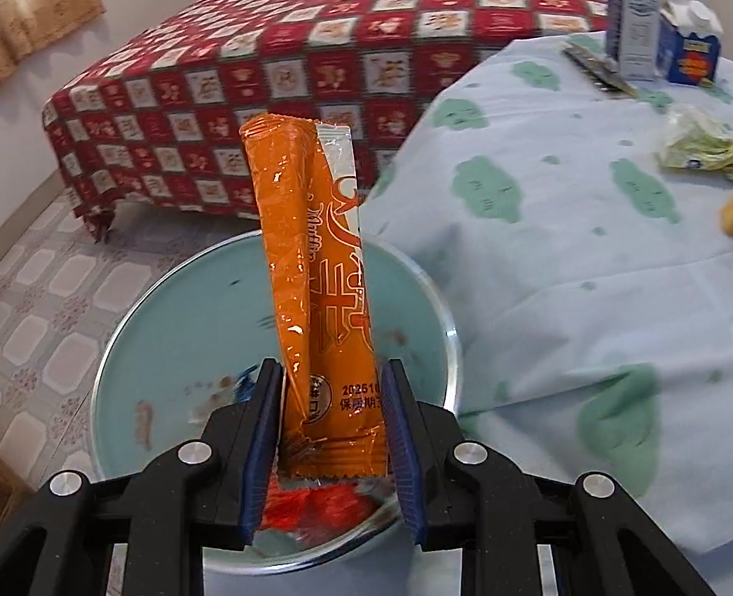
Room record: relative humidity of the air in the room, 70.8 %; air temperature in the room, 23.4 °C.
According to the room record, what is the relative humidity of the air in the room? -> The relative humidity of the air in the room is recorded as 70.8 %.
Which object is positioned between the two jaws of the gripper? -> A shiny snack-style wrapper
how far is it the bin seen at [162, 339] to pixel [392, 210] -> 0.204 meters
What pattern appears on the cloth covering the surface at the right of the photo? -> The cloth is pale with scattered green, leaf-like or cloud-like patches.
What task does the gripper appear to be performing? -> The gripper appears to be disposing of an item of packaging by dropping it into a round container.
